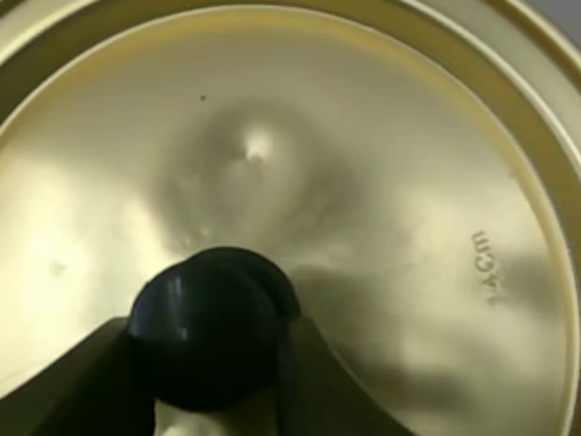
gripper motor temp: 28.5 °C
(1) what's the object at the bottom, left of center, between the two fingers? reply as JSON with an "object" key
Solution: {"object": "black knob"}
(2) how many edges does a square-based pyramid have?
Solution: 8 edges
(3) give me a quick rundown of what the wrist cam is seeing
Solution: A shiny, gold-toned round metal lid fills most of the view, with a black knob between the dark gripper fingers at the bottom. There's a size marking stamped near the right edge, and blurry reflections across the metal.
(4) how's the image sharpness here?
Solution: Soft, a bit blurry
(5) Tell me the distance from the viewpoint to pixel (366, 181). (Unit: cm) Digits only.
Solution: 14.9
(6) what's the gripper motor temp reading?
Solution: 28.5 °C
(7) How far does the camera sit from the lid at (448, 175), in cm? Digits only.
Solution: 14.8
